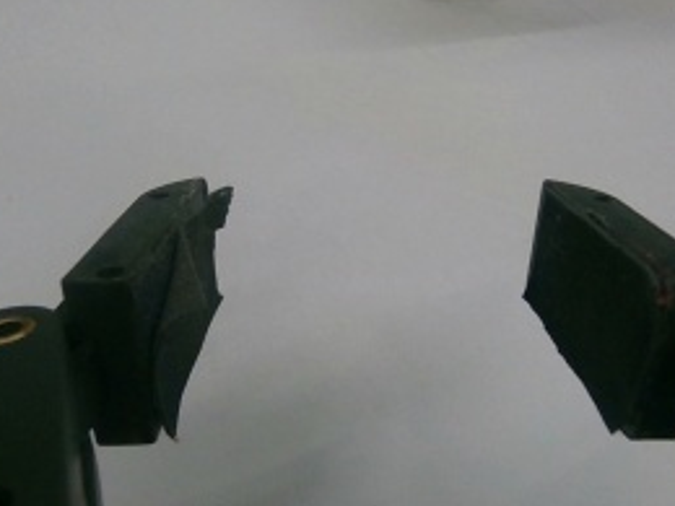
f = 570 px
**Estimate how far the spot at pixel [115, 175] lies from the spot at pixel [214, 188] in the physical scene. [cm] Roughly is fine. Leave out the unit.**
3

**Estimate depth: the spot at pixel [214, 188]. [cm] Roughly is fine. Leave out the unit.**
19

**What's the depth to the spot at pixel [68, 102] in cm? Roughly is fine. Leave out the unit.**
20

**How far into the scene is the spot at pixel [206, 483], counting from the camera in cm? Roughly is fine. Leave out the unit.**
13

